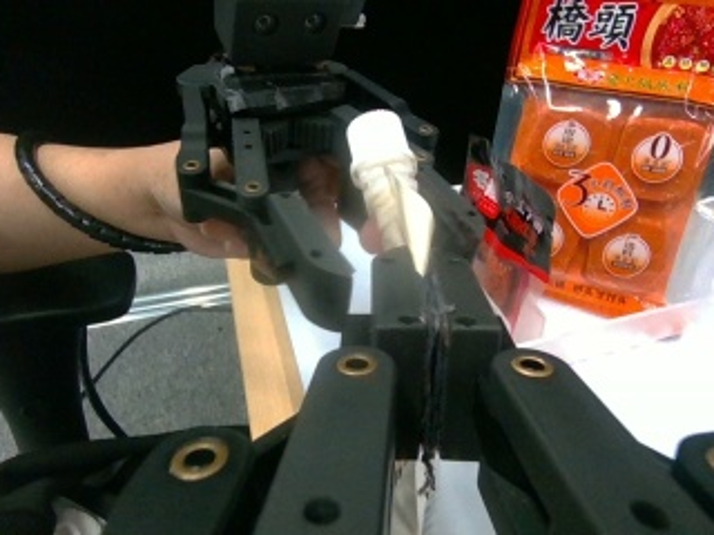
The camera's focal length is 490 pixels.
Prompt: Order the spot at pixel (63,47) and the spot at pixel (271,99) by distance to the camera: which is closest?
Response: the spot at pixel (271,99)

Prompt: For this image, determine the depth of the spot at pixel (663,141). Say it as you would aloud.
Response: fourteen inches

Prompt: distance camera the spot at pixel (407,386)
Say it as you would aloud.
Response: three inches

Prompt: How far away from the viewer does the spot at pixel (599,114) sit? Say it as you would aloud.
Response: fifteen inches

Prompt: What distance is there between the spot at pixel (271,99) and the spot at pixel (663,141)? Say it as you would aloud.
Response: thirteen inches

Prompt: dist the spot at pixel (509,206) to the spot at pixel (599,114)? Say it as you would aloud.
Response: five inches

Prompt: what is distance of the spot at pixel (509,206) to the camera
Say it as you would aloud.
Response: thirteen inches

